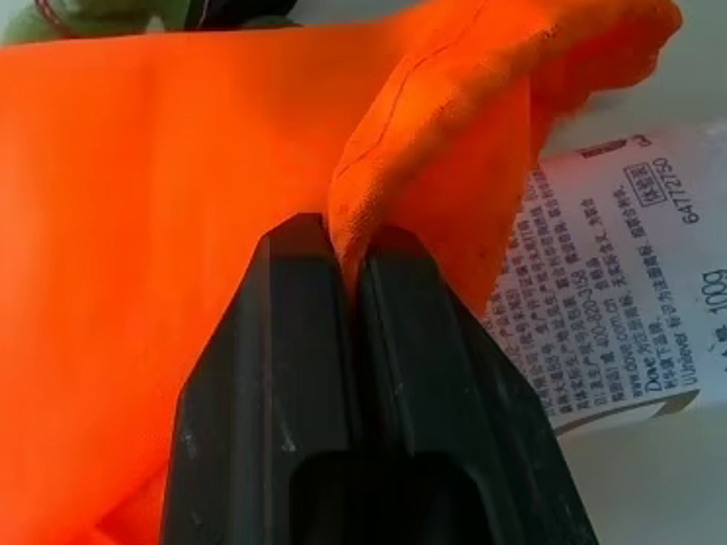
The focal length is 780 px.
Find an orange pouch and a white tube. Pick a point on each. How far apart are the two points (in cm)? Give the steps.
Orange pouch: at (85, 299), depth ≈ 12.0 cm
White tube: at (698, 286), depth ≈ 11.3 cm
Difference across the image ≈ 9.1 cm
Depth difference = 12.0 − 11.3 = 0.7 cm
Total distance = √(difference across the image² + depth difference²) = √(9.1² + 0.7²) = 9.1 cm
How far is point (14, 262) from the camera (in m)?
0.130
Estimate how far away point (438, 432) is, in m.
0.061
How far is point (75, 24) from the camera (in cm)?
18.5
